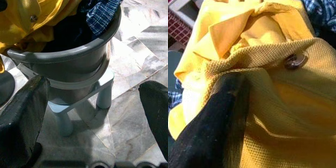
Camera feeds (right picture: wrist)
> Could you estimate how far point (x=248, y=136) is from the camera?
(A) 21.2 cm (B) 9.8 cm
(B) 9.8 cm
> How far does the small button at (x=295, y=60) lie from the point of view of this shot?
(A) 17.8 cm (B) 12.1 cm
(B) 12.1 cm
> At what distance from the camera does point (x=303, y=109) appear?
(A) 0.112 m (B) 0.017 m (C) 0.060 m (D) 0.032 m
(A) 0.112 m
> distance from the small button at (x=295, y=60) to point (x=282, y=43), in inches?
0.6 in.
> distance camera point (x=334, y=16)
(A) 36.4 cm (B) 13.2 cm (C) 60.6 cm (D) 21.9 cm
(D) 21.9 cm
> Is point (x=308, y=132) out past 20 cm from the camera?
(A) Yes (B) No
(B) No
